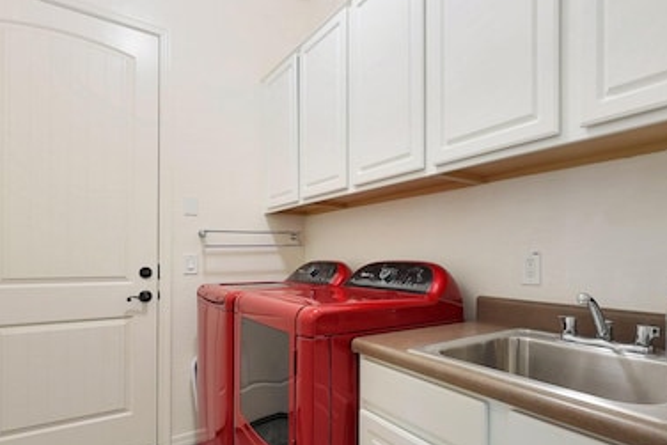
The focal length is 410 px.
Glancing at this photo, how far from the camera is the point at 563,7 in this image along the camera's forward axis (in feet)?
3.32

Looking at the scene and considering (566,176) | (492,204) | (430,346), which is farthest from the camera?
(492,204)

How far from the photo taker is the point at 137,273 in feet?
7.90

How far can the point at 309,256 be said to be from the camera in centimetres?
285

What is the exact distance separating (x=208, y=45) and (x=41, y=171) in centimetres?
115

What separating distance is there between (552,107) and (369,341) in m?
0.80

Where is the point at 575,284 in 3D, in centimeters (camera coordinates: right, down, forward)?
(78, 20, 120)

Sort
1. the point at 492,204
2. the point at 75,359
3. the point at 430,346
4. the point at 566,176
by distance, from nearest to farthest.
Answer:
1. the point at 430,346
2. the point at 566,176
3. the point at 492,204
4. the point at 75,359

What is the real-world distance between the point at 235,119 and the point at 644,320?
244cm

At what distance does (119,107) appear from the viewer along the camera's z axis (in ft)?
8.08

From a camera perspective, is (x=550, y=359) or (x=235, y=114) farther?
(x=235, y=114)

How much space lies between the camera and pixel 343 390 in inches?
46.4

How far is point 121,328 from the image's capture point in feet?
7.71

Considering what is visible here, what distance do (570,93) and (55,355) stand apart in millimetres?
2497

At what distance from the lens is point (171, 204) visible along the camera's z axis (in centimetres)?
252

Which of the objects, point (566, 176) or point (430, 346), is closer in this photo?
point (430, 346)

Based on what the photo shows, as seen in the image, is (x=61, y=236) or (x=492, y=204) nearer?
(x=492, y=204)

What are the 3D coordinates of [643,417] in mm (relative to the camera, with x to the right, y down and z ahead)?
(478, 301, 538)

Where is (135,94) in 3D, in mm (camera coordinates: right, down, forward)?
(-1028, -665, 2510)

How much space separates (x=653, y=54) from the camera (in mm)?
822

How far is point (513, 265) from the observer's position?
55.5 inches

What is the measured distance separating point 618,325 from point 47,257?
2.49 metres

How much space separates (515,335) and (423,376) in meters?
0.46
